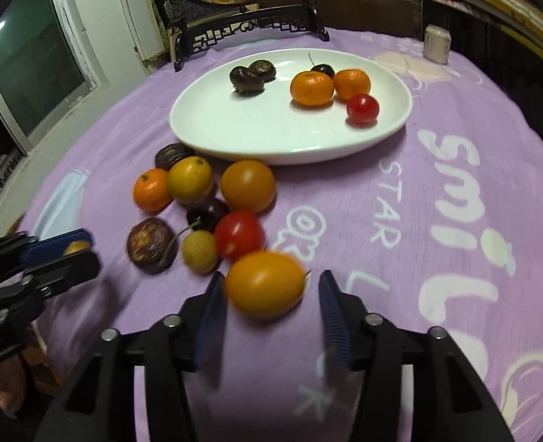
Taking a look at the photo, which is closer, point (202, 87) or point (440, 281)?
point (440, 281)

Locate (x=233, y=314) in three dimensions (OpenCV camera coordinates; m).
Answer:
(-0.022, 0.053, 0.121)

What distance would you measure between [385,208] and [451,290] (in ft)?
0.239

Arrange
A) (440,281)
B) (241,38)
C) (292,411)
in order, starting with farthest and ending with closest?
(241,38), (440,281), (292,411)

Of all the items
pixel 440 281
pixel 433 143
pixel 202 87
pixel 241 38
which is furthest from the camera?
pixel 241 38

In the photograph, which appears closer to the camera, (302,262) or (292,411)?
(292,411)

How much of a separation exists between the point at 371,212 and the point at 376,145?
0.248 ft

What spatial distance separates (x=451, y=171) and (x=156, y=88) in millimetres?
522

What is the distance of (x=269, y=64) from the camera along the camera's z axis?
25.3cm

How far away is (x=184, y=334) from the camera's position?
0.237 feet

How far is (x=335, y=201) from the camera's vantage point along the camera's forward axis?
154mm

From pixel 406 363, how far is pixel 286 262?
0.235ft

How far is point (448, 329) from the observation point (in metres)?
0.091

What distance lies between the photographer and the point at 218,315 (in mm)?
103

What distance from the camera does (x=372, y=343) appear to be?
0.067 metres

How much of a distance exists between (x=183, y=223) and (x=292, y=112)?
5.94 inches

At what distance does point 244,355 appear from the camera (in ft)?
0.351

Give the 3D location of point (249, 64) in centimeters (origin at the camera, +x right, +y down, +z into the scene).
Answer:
(-3.2, -22.4, 27.2)

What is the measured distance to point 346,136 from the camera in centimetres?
18.0

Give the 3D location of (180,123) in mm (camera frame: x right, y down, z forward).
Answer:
(-90, -96, 198)

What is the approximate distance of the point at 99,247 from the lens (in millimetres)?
163

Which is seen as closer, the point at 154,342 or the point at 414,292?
the point at 154,342

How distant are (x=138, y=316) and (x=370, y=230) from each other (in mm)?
164
